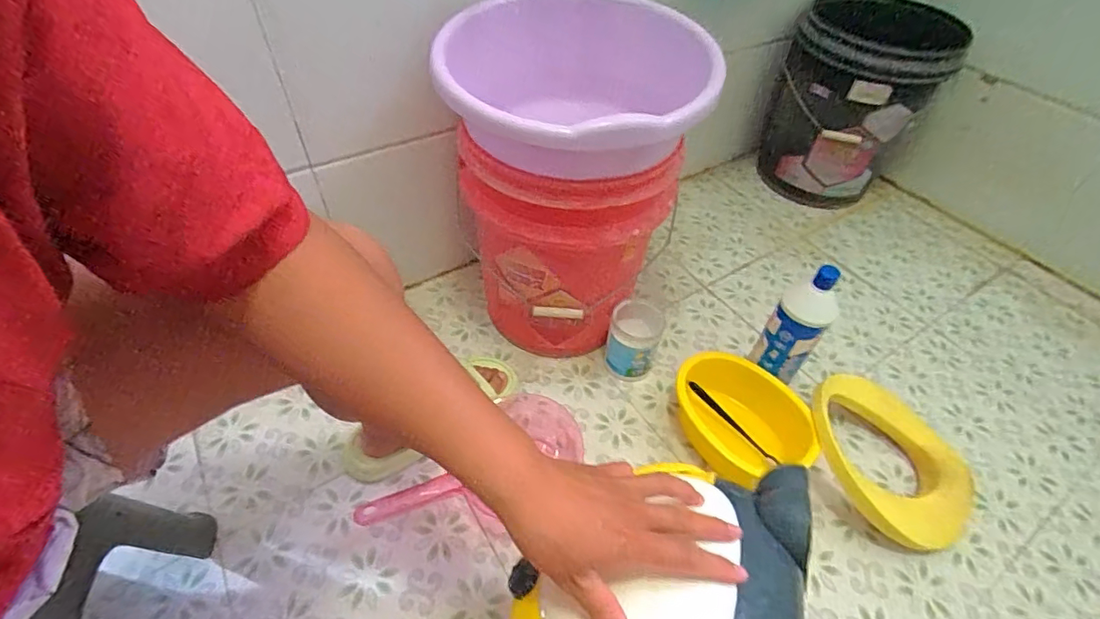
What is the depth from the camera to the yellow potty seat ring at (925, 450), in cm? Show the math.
Edges: (813, 392), (962, 534)
True size across the view ≈ 29.6 cm
Size in the image = sqrt((962 - 813)^2 + (534 - 392)^2) = 206 px
Focal length ≈ 510 px
Depth = focal length * true size / size in the image = 510 * 29.6 / 206 = 73.3 cm
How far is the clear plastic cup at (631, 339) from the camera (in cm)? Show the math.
Edges: (646, 300), (620, 377)
True size across the view ≈ 13.6 cm
Size in the image = sqrt((646 - 620)^2 + (377 - 300)^2) = 81 px
Depth = focal length * true size / size in the image = 510 * 13.6 / 81 = 85.6 cm
